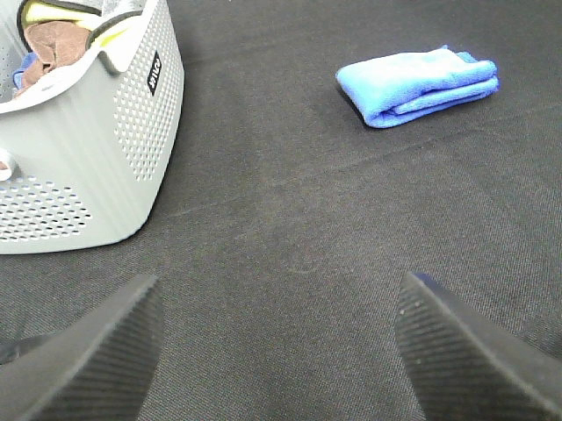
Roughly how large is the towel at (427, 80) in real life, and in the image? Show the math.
Actual span ≈ 16.5 cm
Edge pixels: (352, 100), (494, 64)
Span in pixels = √((494 - 352)² + (100 - 64)²) = 146 px
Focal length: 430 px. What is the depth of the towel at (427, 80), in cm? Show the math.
Depth = focal length · actual span / span in pixels = 430 · 16.5 / 146 = 48.6 cm
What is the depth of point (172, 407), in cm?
34.0
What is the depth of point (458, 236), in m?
0.421
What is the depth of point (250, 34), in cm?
69.8
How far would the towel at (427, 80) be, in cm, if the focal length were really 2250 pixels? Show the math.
Depth = focal length · actual span / span in pixels = 2250 · 16.5 / 146 = 254.3 cm
